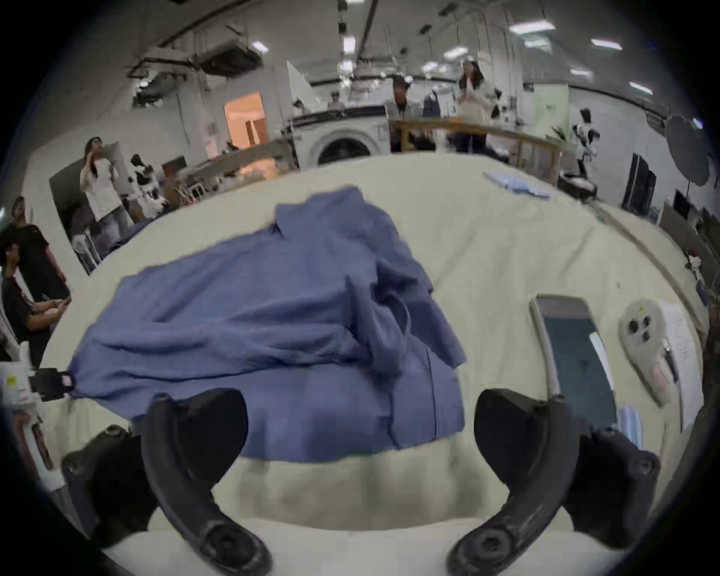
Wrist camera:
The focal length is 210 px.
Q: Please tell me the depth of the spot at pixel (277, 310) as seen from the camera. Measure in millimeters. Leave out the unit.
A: 167
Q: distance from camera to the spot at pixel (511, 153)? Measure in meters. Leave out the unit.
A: 2.91
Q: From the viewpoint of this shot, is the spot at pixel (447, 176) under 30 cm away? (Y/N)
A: N
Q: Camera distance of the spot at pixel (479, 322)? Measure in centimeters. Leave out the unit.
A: 17
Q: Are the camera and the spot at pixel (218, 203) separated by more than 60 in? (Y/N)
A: N
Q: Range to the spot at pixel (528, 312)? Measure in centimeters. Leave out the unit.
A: 16
